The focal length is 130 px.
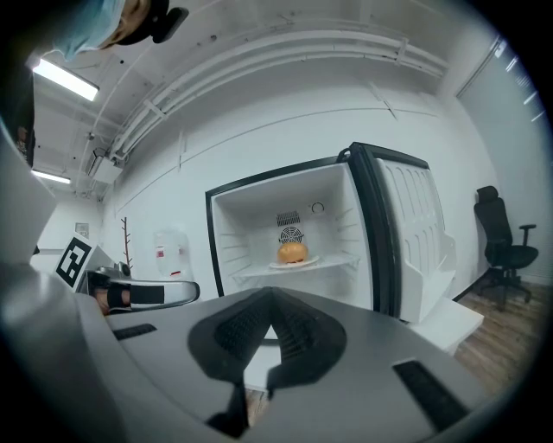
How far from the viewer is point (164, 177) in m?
1.409

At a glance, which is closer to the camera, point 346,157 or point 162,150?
point 346,157

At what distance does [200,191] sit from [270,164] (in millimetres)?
744

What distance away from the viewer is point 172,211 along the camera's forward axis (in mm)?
1284

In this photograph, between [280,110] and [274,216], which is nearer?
[274,216]

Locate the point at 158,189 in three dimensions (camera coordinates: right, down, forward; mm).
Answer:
(-1580, -446, 1417)

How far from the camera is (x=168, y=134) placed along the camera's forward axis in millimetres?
1494

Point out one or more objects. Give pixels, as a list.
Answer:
- door (416, 227)

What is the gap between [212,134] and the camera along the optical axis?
1278 mm

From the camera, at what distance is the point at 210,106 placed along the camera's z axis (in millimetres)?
1349

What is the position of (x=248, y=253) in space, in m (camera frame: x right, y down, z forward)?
(-0.103, 0.124, 0.506)

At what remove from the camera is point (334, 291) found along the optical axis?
17.43 inches

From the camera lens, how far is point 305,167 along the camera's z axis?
301 millimetres

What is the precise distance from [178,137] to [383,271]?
2.415 m

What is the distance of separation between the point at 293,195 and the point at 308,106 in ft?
4.129

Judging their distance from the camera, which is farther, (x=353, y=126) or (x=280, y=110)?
(x=280, y=110)

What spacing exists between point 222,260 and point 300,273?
0.295 m

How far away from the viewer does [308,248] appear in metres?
0.483
